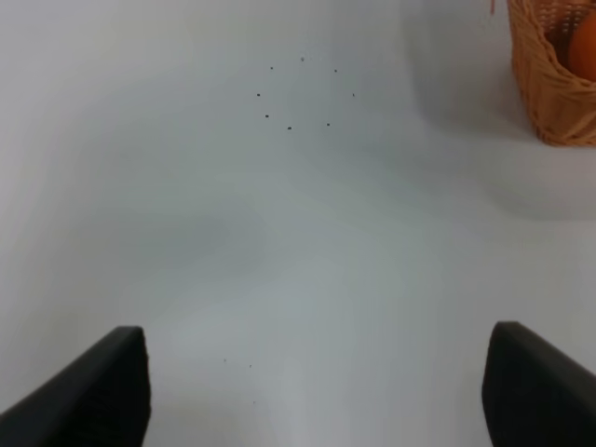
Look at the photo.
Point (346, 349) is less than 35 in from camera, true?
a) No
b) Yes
b

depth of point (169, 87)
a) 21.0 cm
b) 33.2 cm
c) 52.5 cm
c

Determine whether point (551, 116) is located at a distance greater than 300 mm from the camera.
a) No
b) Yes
b

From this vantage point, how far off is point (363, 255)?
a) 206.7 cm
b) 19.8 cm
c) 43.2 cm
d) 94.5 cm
c

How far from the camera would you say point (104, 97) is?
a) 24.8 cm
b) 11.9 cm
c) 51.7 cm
c

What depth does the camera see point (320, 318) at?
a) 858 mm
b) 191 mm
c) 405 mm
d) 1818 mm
c

